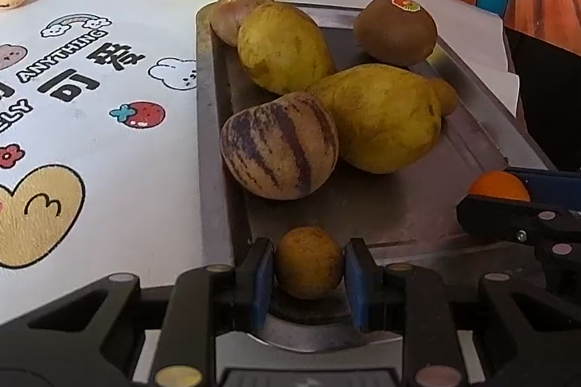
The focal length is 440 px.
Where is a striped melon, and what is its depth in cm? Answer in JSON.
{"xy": [279, 146], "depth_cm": 17.8}
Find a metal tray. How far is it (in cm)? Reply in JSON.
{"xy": [478, 140], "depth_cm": 27.7}
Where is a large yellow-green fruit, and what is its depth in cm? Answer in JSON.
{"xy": [379, 116], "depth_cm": 20.3}
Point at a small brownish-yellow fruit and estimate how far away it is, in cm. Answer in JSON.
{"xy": [309, 264], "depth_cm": 13.8}
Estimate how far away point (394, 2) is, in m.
0.32
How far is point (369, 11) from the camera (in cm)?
32.8
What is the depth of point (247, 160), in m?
0.18
